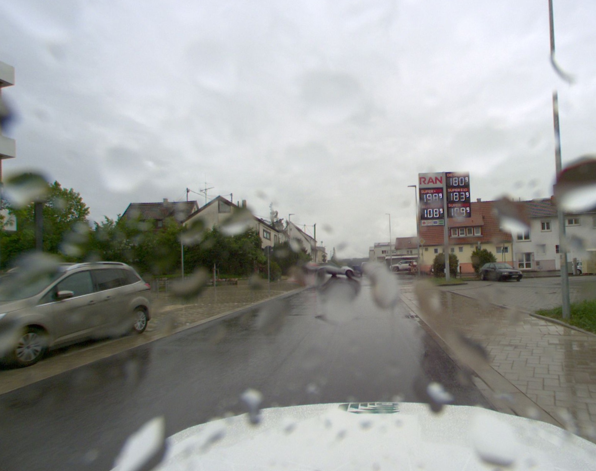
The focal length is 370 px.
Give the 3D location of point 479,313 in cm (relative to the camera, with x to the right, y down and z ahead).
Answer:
(513, 216, 968)

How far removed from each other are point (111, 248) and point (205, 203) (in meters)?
10.5

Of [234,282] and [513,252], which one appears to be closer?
[234,282]

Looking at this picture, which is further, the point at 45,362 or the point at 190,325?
the point at 190,325

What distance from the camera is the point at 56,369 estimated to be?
244 inches

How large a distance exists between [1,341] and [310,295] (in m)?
25.1

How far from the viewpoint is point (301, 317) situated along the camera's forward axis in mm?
11174

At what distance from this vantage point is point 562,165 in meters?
7.99

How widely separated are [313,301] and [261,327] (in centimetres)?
2154

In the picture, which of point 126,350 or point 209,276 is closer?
point 126,350

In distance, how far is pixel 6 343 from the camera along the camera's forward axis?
6.36 m

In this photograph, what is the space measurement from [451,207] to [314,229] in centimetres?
4934

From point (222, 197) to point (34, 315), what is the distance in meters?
39.4

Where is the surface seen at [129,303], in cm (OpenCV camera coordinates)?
(-366, 153, 903)

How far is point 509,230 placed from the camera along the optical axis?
1735 inches

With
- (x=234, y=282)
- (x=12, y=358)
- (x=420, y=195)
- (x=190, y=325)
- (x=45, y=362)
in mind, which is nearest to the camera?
(x=12, y=358)

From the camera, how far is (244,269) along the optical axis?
3997 cm

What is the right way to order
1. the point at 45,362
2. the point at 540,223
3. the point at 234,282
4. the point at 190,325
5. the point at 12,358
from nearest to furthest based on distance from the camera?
the point at 12,358, the point at 45,362, the point at 190,325, the point at 234,282, the point at 540,223

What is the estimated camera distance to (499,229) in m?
44.6

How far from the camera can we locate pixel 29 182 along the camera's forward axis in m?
54.8

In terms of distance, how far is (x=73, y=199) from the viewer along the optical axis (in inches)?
2294

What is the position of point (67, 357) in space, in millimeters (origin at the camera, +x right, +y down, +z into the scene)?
(-3908, 2131, 7157)

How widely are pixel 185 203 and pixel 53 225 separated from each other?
1645 cm
